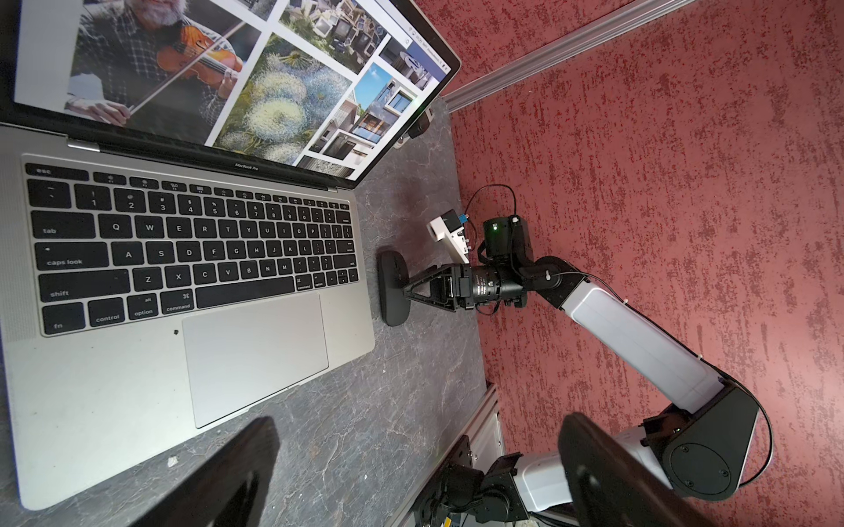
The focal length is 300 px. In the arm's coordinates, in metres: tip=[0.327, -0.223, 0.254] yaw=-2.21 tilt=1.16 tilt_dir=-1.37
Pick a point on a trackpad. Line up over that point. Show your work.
Trackpad: pixel (253, 346)
Going straight down, the gripper lands at: (150, 387)
Gap right in the picture ≈ 0.071 m
Gap up in the picture ≈ 0.028 m
Picture right, in the arm's axes = (cos(yaw), sin(yaw)) = (cos(-2.21), sin(-2.21)) = (-0.597, -0.803)
Picture up, in the arm's axes = (-sin(yaw), cos(yaw)) = (0.803, -0.597)
Move = gap right · picture right + gap up · picture up = 0.071 · (-0.597, -0.803) + 0.028 · (0.803, -0.597) = (-0.020, -0.074) m
New position = tip + move = (0.327, -0.223) + (-0.020, -0.074) = (0.307, -0.297) m
Length of the move = √((-0.020)² + (-0.074)²) = 0.077 m
Already lined up (within 0.02 m)? 0.077 ≥ 0.02, so no
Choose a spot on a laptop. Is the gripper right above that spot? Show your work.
Laptop: pixel (200, 123)
Going straight down, the gripper lands at: (150, 387)
Gap right in the picture ≈ -0.017 m (measured in the arm's xy plane; from this camera angle, the point appears right of the landing spot)
Gap up in the picture ≈ 0.187 m
Picture right, in the arm's axes = (cos(yaw), sin(yaw)) = (cos(-2.21), sin(-2.21)) = (-0.597, -0.803)
Picture up, in the arm's axes = (-sin(yaw), cos(yaw)) = (0.803, -0.597)
Move = gap right · picture right + gap up · picture up = -0.017 · (-0.597, -0.803) + 0.187 · (0.803, -0.597) = (0.160, -0.098) m
New position = tip + move = (0.327, -0.223) + (0.160, -0.098) = (0.487, -0.321) m
Length of the move = √(0.160² + (-0.098)²) = 0.188 m
Lined up (within 0.02 m)? 0.188 ≥ 0.02, so no
